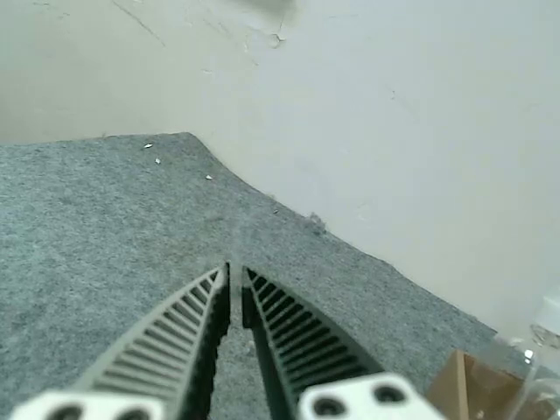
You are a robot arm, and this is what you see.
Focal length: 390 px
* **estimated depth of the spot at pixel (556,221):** 39.0 centimeters
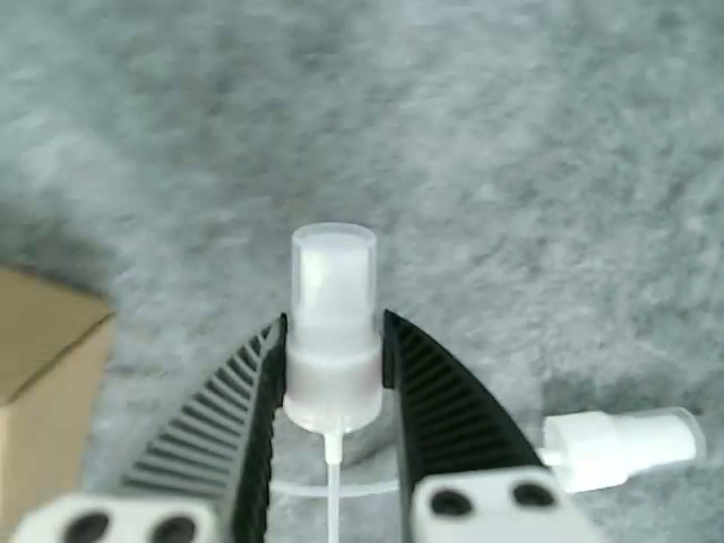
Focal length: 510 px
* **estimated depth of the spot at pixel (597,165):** 13.2 centimeters
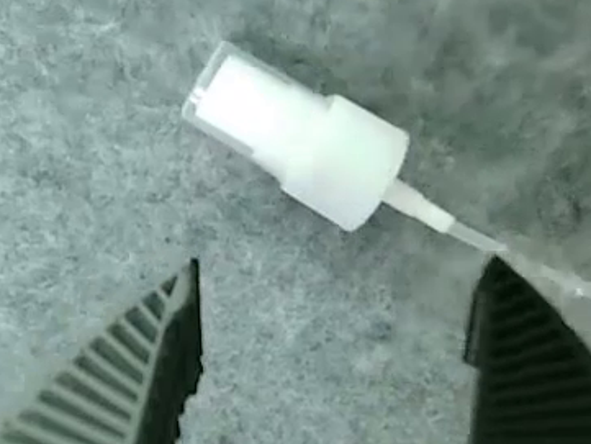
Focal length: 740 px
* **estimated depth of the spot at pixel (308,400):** 18.0 centimeters
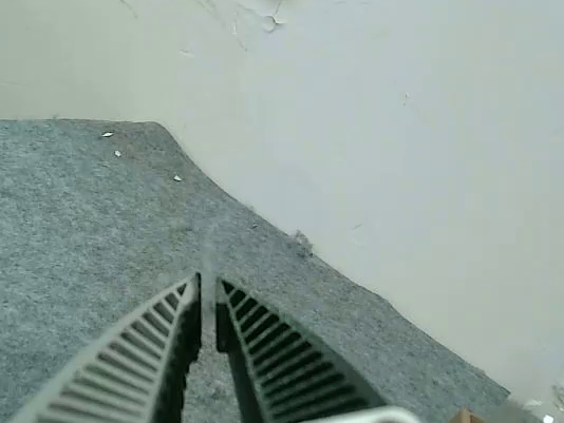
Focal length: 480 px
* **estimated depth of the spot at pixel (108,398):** 8.5 centimeters
